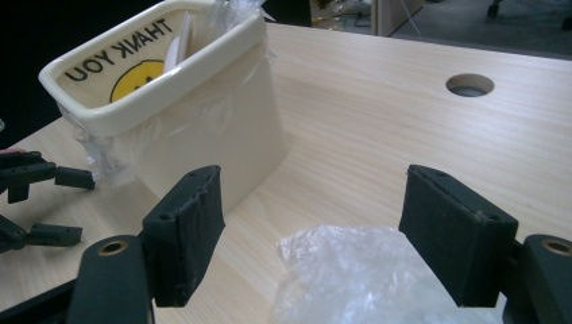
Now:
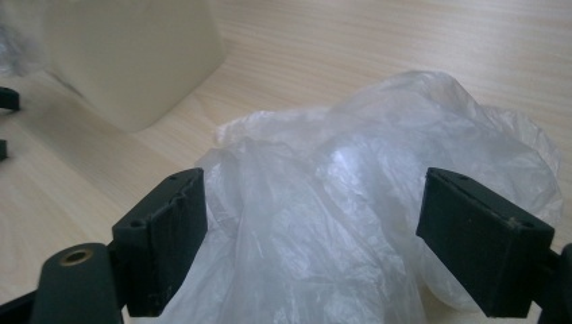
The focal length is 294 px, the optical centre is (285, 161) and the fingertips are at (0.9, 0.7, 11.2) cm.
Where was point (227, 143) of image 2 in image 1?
[292, 260]
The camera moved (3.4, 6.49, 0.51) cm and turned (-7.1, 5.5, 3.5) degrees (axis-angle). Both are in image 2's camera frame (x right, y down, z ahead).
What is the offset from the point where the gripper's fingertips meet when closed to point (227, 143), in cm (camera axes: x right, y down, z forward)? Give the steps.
In image 1: (292, 260)
Lens distortion: small
Without the rotation = (292, 260) rotated by (7.1, -5.5, -3.5) degrees = (269, 221)
Disparity in y = 221 - 143 = 78 px
Pixels from centre = 221 - 161 = 60 px
Depth = (focal length × move down - pixels from centre × move ahead) / disparity = (294 × 6.49 - 60 × 0.51) / 78 = (1908.06 - 30.6) / 78 = 1877.46 / 78 = 24.1 cm
Right of the camera = (x - centre x) × depth / focal length = (227 - 285) × 24.1 / 294 = -4.8 cm
Down from the camera = (y - centre y) × depth / focal length = (143 - 161) × 24.1 / 294 = -1.5 cm
From the fingertips = (right, down, depth) - fingertips = (-4.8, -1.5, 24.1) - (0.9, 0.7, 11.2) = (-5.7, -2.2, 12.9) cm
Between the fingers? no
